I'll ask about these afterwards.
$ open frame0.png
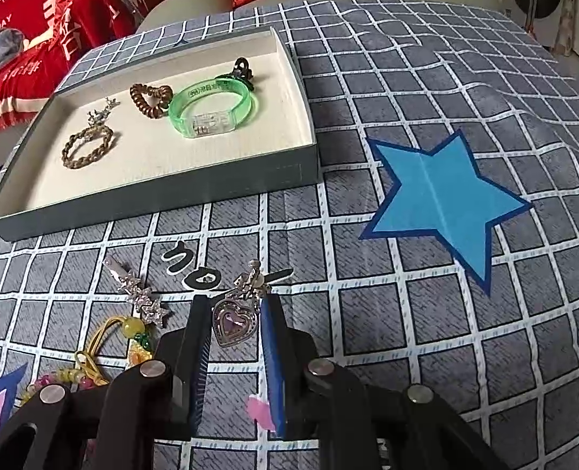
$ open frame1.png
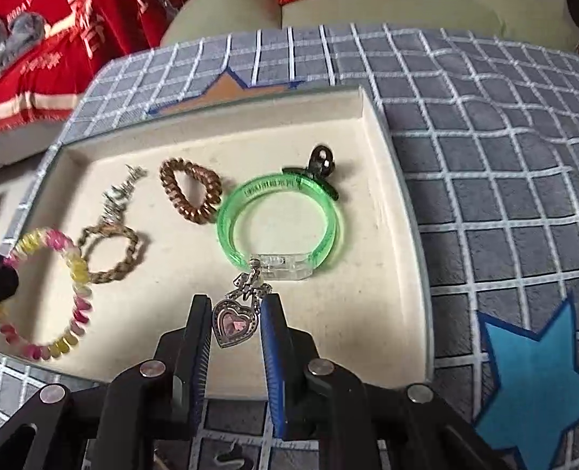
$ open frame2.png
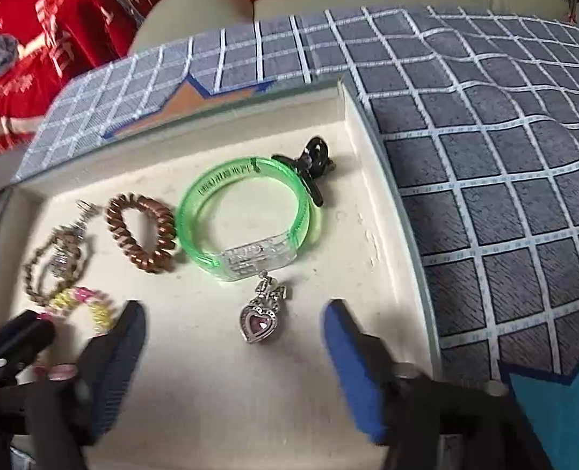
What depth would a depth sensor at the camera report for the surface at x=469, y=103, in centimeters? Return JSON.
{"estimate_cm": 21}
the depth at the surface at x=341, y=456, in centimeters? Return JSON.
{"estimate_cm": 12}
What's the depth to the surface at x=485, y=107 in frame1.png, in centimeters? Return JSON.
{"estimate_cm": 25}
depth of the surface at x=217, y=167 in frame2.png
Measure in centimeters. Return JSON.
{"estimate_cm": 20}
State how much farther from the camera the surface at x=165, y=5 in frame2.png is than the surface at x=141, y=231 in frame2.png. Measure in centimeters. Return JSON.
{"estimate_cm": 38}
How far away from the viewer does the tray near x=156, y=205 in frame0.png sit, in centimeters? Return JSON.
{"estimate_cm": 22}
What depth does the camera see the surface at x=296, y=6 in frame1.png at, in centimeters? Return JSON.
{"estimate_cm": 63}
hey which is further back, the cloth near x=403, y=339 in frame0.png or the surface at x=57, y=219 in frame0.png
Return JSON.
{"estimate": "surface at x=57, y=219 in frame0.png"}
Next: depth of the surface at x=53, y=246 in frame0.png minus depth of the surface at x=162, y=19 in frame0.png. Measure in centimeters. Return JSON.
{"estimate_cm": -43}
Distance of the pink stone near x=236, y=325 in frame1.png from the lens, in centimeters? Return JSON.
{"estimate_cm": 13}
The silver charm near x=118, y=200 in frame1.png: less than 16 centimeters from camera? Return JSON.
{"estimate": false}
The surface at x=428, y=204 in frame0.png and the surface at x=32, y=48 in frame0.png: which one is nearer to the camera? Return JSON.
{"estimate": "surface at x=428, y=204 in frame0.png"}
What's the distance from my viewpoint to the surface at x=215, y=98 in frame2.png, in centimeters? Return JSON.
{"estimate_cm": 26}
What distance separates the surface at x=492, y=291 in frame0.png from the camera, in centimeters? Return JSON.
{"estimate_cm": 17}
